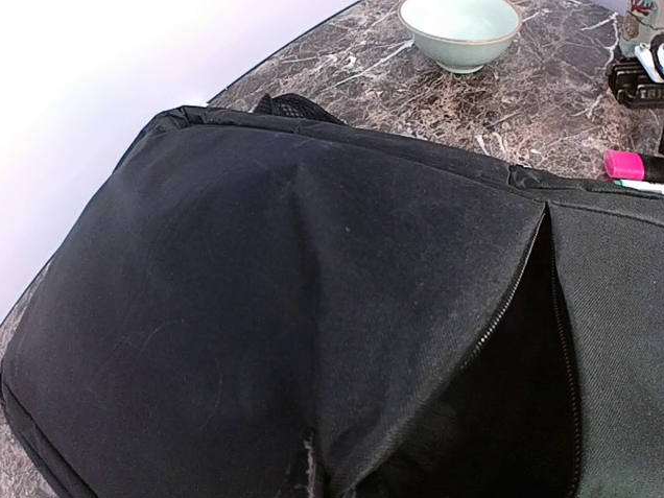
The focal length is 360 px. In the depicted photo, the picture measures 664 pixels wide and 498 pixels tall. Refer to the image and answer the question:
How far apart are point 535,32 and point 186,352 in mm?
473

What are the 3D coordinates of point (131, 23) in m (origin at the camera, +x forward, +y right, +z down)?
(0.290, -0.214, -0.243)

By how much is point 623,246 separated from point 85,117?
0.472 m

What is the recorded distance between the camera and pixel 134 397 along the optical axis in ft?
0.475

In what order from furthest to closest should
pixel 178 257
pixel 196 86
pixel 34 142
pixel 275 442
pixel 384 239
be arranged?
pixel 196 86
pixel 34 142
pixel 178 257
pixel 384 239
pixel 275 442

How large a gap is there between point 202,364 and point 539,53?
42.7 centimetres

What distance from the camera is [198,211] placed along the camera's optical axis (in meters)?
0.188

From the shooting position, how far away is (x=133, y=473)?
4.97 inches

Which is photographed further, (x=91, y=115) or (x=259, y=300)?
(x=91, y=115)

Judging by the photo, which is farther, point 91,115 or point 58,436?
point 91,115

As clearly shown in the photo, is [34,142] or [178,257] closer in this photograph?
[178,257]

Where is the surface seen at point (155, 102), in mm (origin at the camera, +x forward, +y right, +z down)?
(371, -212, -177)

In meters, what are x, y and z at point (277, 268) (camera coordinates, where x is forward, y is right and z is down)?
(0.155, -0.024, 0.009)

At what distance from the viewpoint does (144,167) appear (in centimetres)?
22.7

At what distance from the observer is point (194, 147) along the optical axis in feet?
0.733

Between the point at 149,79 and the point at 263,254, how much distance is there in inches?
12.88

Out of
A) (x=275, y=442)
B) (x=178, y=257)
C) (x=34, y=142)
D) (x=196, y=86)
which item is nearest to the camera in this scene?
(x=275, y=442)

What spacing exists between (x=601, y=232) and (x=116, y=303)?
0.243 metres

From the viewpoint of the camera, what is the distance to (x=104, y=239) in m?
0.200

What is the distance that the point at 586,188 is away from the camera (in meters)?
0.141

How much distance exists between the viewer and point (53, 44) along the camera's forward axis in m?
0.244

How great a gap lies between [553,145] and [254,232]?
0.261 meters

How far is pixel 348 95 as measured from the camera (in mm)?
338
